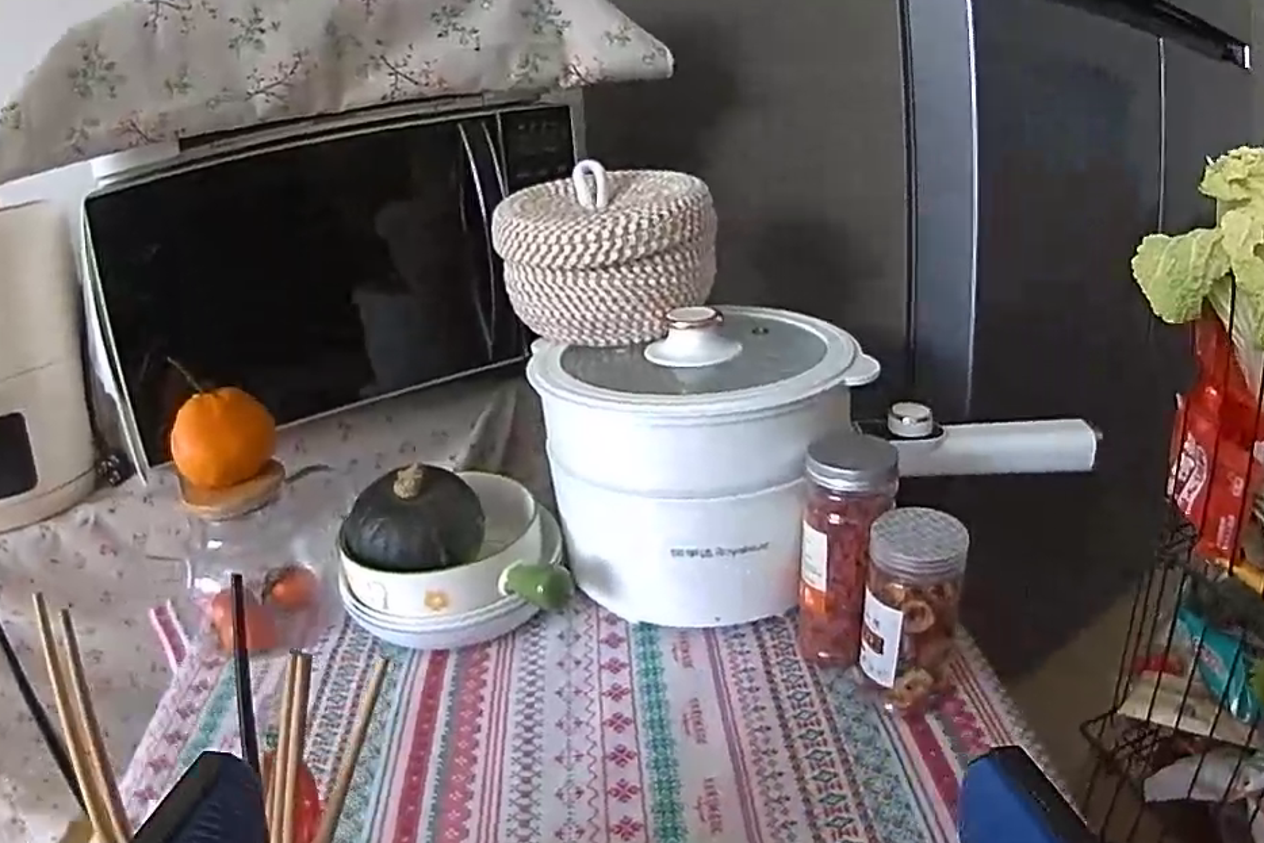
To get to the white electric pot at pixel <681, 441> in this view, which way must the dark squash slide, left or right?
Answer:
Right
Is the dark squash too wide to fit between the fingers when they open to 5 inches?
Answer:
No
I need the jar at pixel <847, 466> at the dark squash. Do I move it left or right in the picture?
Answer:
Left
